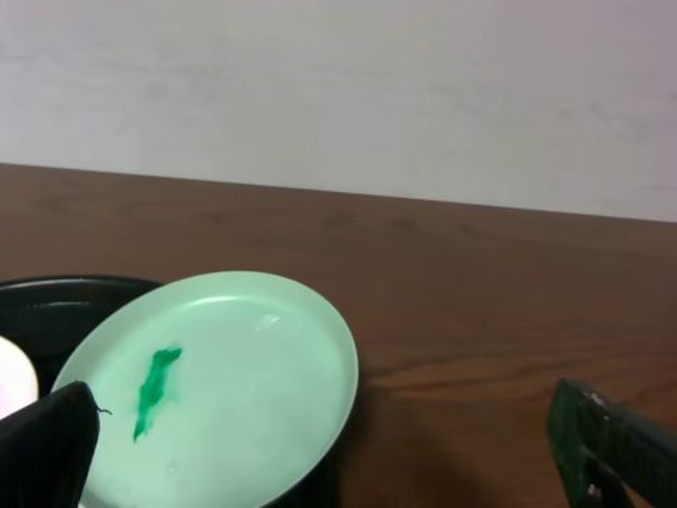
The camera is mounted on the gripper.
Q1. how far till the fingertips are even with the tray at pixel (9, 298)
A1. 22.1 cm

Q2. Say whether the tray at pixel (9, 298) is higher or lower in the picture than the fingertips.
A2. higher

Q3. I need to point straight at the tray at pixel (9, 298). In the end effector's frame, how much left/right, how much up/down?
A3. left by 22.9 cm, then down by 10.1 cm

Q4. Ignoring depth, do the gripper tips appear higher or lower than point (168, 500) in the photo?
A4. higher

